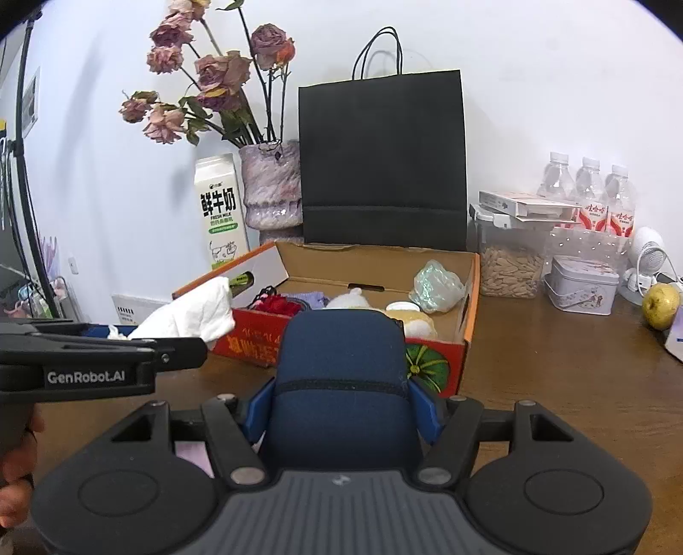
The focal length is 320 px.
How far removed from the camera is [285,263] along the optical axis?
1.742ft

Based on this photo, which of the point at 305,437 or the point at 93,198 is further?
the point at 93,198

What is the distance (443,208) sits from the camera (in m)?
0.405

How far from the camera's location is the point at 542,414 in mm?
75

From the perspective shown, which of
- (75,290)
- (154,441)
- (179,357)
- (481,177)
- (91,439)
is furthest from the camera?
(75,290)

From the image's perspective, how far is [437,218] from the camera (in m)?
0.414

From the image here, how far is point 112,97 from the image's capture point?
0.624m

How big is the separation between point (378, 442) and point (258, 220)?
1.530 feet

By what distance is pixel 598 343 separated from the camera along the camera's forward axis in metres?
0.302

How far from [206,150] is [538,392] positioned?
76.2 cm

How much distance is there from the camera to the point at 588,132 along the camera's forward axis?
0.352 m

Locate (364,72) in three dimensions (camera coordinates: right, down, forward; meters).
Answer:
(0.037, -0.414, 0.445)

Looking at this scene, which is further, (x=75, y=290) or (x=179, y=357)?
(x=75, y=290)

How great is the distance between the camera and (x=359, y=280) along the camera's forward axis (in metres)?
0.488

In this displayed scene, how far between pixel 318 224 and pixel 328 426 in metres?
0.419

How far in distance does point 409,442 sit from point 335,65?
60.0cm

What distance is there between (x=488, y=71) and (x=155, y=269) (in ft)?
3.252

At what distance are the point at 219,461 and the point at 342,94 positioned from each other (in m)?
0.479

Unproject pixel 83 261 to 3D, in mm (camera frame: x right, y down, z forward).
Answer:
(-1139, -201, 1030)

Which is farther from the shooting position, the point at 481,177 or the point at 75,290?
the point at 75,290

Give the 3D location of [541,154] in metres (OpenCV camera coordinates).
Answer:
(0.330, -0.257, 0.409)

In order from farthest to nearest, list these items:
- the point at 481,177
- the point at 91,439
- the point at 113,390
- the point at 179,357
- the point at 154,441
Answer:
the point at 481,177, the point at 91,439, the point at 179,357, the point at 113,390, the point at 154,441

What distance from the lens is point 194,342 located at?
154mm
